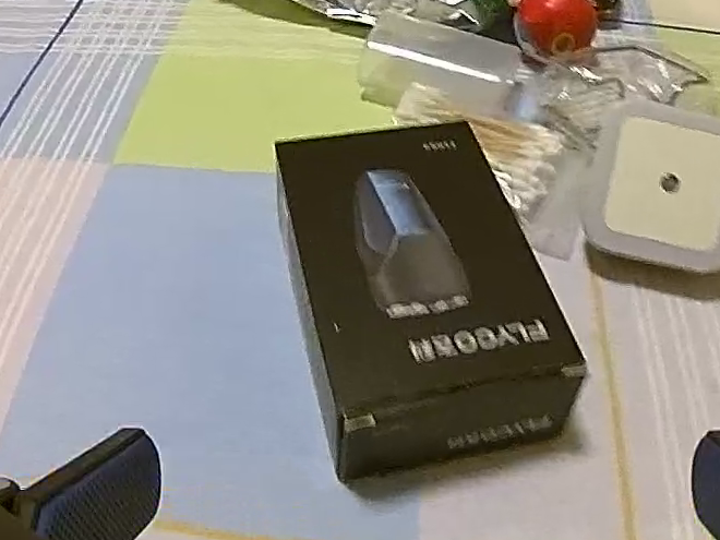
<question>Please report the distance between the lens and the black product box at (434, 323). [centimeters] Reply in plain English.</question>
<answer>The black product box at (434, 323) sits 25.1 centimeters from the camera.</answer>
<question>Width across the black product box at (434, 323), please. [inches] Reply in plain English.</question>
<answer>The estimated width of the black product box at (434, 323) is 3.1 inches.</answer>
